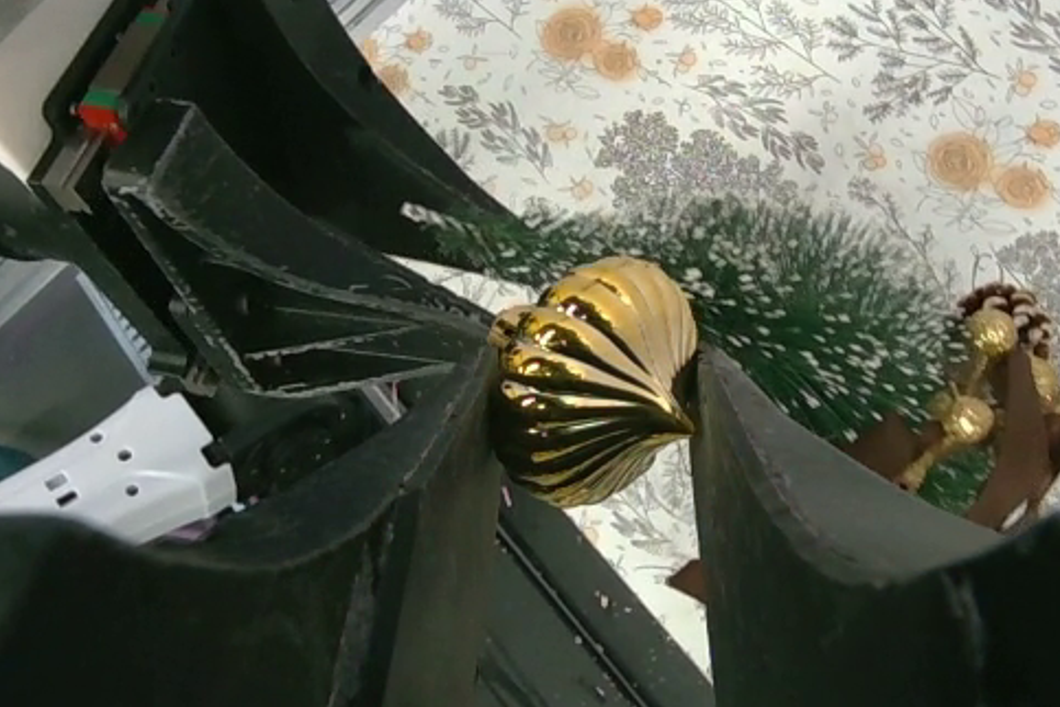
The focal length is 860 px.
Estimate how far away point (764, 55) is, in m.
0.59
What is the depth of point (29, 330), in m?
0.65
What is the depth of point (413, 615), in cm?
7.7
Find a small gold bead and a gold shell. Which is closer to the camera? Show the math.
Small gold bead: at (990, 326), depth ≈ 23.9 cm
Gold shell: at (595, 358), depth ≈ 13.5 cm
Comparison: 13.5 < 23.9
Closer to the camera: gold shell
